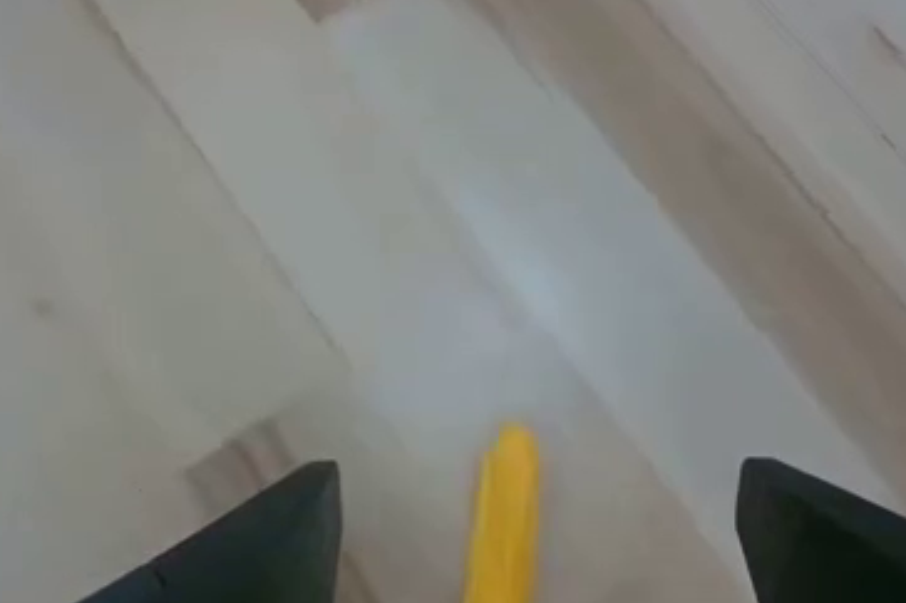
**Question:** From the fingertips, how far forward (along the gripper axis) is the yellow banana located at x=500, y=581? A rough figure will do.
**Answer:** approximately 2 inches

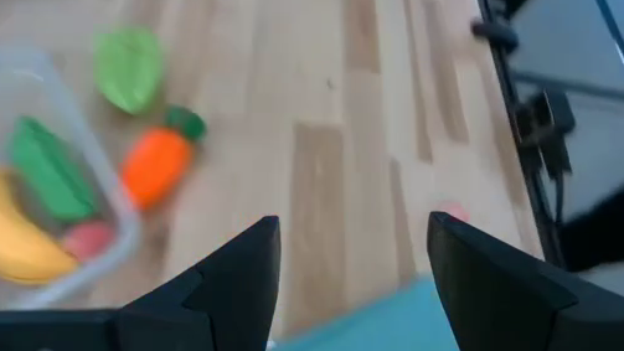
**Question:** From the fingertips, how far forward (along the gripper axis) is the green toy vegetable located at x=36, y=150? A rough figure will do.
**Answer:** approximately 6 inches

